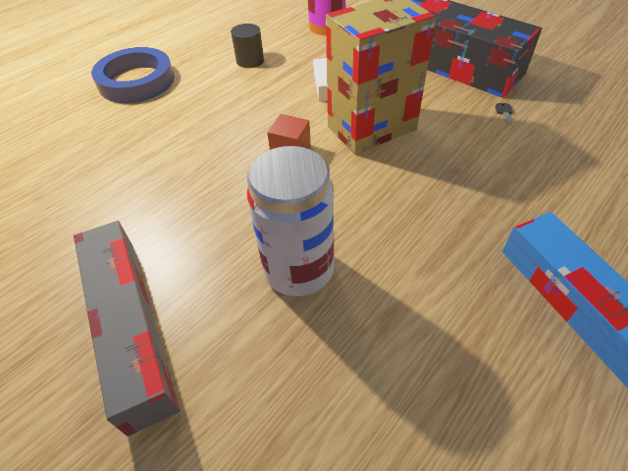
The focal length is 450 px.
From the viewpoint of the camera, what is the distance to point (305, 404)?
36.1cm

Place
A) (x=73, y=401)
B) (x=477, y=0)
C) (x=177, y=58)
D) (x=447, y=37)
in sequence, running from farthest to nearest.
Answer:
(x=477, y=0), (x=177, y=58), (x=447, y=37), (x=73, y=401)

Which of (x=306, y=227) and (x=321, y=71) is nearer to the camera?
(x=306, y=227)

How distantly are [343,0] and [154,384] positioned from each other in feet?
2.071

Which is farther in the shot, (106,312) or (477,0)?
(477,0)

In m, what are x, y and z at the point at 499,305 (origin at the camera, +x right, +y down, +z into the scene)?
(0.172, 0.065, 0.410)

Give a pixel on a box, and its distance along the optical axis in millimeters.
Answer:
(376, 71), 474 millimeters

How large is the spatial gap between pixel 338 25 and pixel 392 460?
1.329 feet

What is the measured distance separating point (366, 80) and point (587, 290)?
29.3 centimetres

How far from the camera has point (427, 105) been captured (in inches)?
23.98

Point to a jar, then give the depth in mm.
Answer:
[292,218], 338 mm

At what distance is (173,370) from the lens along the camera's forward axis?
38.4cm

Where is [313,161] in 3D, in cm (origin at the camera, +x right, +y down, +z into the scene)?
(0.0, -5.8, 35.1)

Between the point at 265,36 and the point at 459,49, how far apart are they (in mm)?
317

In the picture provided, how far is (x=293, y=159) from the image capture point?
1.158 feet

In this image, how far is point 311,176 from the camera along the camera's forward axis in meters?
0.340

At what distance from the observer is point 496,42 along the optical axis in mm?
575

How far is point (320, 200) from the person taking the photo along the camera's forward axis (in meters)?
0.340

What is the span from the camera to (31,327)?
0.416 meters

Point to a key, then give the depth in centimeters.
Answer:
(504,111), 58.9 centimeters
